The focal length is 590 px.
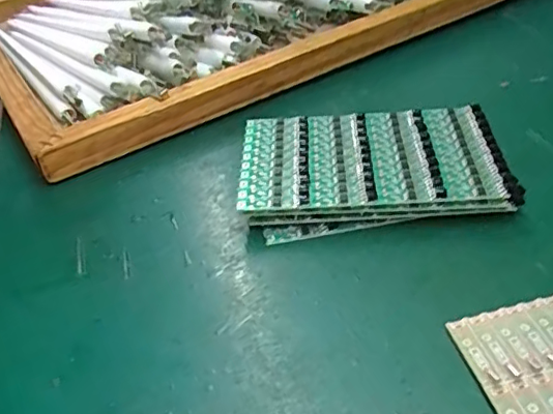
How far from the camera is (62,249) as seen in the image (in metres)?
0.29

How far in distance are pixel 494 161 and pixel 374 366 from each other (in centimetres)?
12.7

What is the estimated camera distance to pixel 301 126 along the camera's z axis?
0.33m

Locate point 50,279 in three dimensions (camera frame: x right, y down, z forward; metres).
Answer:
(-0.107, 0.034, 0.277)

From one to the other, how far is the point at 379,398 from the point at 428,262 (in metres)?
0.08

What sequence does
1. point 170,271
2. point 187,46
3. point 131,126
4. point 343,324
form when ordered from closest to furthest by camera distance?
point 343,324
point 170,271
point 131,126
point 187,46

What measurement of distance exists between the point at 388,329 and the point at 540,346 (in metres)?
0.06

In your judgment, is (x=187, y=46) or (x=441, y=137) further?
(x=187, y=46)

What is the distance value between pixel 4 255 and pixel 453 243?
222 mm

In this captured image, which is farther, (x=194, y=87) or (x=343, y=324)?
(x=194, y=87)

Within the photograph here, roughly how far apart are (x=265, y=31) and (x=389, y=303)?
26.1 cm

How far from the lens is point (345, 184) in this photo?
11.35 inches

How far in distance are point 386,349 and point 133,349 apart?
0.338ft

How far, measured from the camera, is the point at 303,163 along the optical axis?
305mm

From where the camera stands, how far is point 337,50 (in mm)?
404

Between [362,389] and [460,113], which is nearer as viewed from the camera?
[362,389]

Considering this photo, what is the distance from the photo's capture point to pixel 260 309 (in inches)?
9.97

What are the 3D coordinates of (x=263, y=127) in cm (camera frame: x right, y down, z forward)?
(-0.7, -4.5, 33.2)

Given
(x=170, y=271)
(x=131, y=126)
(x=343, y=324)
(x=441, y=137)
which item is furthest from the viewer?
(x=131, y=126)

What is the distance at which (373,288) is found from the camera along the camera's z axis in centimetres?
25.8

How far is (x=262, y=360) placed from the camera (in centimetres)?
23.2

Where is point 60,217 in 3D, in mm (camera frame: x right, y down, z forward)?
(-117, 6, 317)

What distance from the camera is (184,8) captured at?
1.362ft
